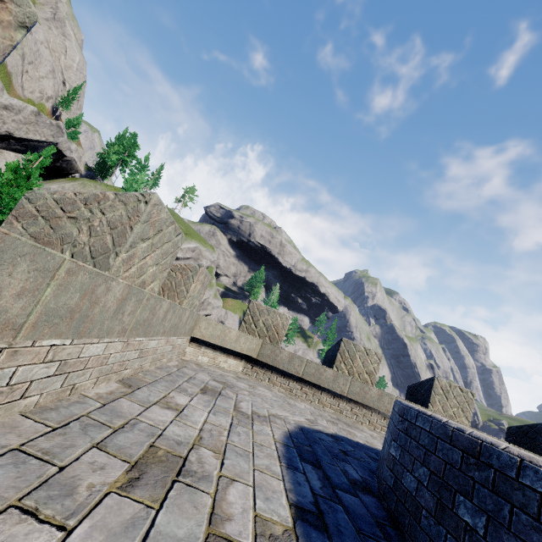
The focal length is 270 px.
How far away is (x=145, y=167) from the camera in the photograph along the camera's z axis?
47531 millimetres

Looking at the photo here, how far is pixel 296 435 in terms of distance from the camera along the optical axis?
388 centimetres

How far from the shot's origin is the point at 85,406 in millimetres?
2219

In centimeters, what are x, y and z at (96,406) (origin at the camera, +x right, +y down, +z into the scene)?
(-148, 116, 231)

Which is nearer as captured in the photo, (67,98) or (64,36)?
(67,98)

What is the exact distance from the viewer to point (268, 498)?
2.01 meters

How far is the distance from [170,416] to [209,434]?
44cm

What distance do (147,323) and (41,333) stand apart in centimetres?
163

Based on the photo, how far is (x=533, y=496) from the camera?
150cm

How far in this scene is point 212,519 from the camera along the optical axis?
160 cm

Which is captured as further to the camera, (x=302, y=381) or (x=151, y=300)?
(x=302, y=381)

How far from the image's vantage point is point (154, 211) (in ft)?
9.72

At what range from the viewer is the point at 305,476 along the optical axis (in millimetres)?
2688

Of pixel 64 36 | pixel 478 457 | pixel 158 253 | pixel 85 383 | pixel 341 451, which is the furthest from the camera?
pixel 64 36

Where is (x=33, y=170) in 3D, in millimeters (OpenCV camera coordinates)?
(-9026, -3813, 10297)

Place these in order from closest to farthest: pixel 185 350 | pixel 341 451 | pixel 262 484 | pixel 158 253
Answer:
1. pixel 262 484
2. pixel 158 253
3. pixel 341 451
4. pixel 185 350

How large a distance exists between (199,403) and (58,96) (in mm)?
76543

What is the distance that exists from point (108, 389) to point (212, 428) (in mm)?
1147

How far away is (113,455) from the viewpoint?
1.79 m

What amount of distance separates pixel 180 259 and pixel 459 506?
43.5 metres

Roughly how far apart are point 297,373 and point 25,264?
7072 mm

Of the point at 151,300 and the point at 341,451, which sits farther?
the point at 341,451

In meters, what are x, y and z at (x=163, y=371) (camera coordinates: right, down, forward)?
(-1.74, 1.63, 4.41)
